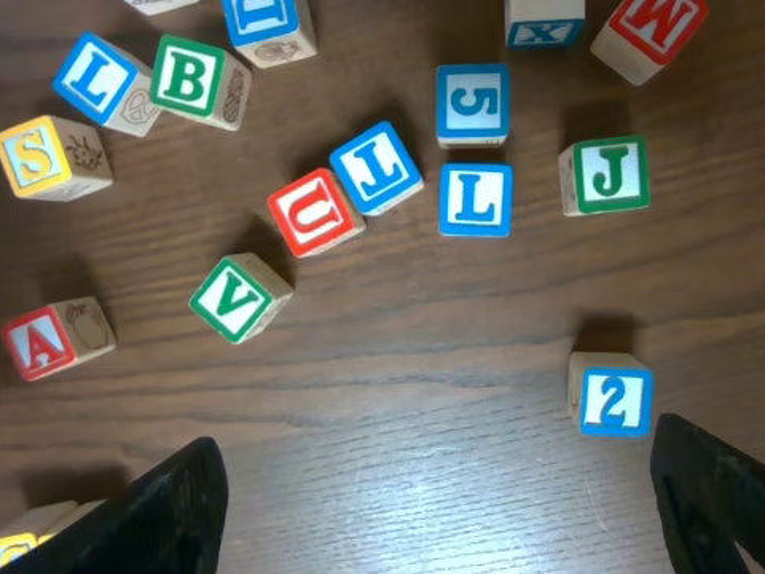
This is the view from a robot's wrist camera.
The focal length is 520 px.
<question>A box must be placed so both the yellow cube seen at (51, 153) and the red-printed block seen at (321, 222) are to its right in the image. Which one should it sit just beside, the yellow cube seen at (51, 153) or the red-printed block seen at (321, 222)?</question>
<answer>the yellow cube</answer>
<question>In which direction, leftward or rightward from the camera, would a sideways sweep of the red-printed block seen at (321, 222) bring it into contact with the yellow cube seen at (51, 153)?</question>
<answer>leftward</answer>
